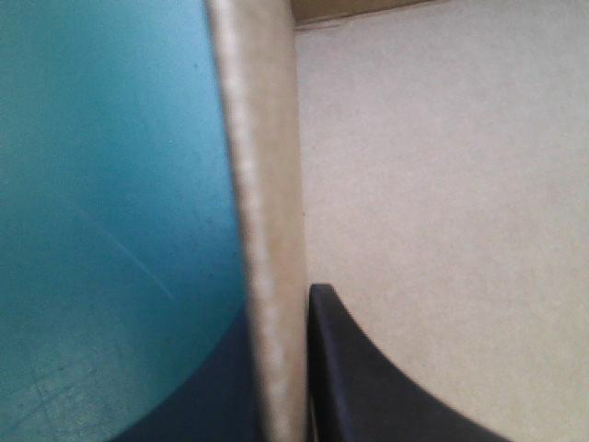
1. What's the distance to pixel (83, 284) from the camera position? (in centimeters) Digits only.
26.2
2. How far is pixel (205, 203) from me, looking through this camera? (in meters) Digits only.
0.270
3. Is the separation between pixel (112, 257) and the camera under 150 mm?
nope
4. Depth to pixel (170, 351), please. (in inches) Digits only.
10.3
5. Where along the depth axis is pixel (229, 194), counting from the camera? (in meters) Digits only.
0.272
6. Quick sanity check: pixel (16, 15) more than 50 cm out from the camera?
nope
